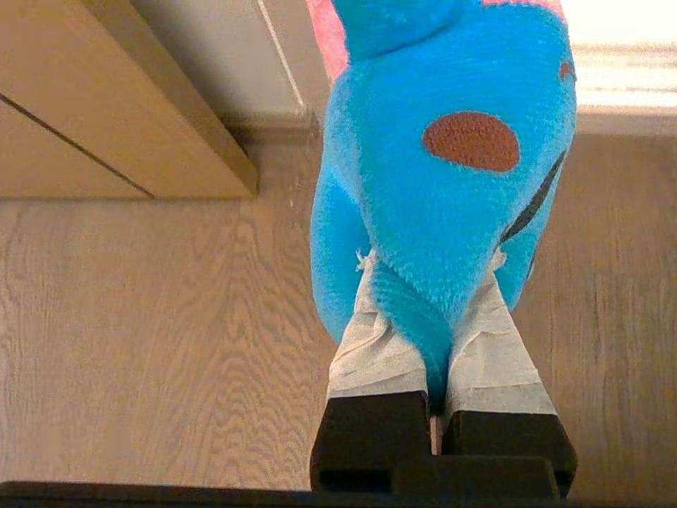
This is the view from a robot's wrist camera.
- In this picture, how far from the camera is the spot at pixel x=162, y=380?
A. 67.2 cm
B. 210.0 cm
C. 371.4 cm
D. 118.8 cm
- A
- How far does the spot at pixel x=9, y=430 lie from the point of view of this shot?
A. 200.8 cm
B. 69.0 cm
C. 117.7 cm
D. 342.6 cm
- B
- So how far away from us is the spot at pixel x=210, y=279 in this picture?
A. 146.9 cm
B. 69.4 cm
- B
- Compared with the spot at pixel x=620, y=259, is the spot at pixel x=188, y=38 closer to the camera?
A. Yes
B. No
- A
- From the camera, how far is the spot at pixel x=13, y=329?
A. 21.6 cm
B. 72.2 cm
C. 39.5 cm
- B
- Could you estimate how far the spot at pixel x=312, y=140 is from the camera?
A. 71.7 cm
B. 34.2 cm
- A
- how far apart the spot at pixel x=9, y=430 and the spot at pixel x=13, y=329
A. 100.8 cm
B. 14.5 cm
C. 52.8 cm
D. 27.7 cm
- B
- Using depth, how far is the spot at pixel x=188, y=38 from the spot at pixel x=312, y=140?
A. 34.1 cm
B. 24.0 cm
- B
